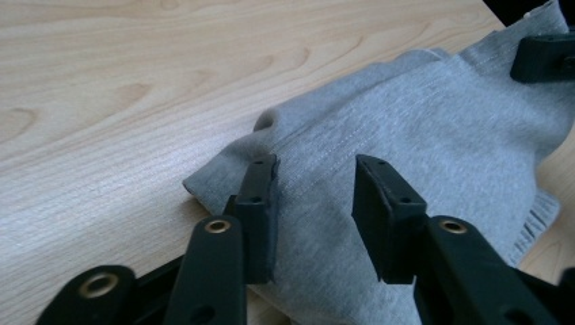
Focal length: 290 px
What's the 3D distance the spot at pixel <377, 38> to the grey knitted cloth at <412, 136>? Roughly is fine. Around 146 millimeters.
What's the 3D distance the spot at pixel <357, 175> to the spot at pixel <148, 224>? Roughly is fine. Around 93 millimeters.
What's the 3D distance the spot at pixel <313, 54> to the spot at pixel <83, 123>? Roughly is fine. Around 154 millimeters.
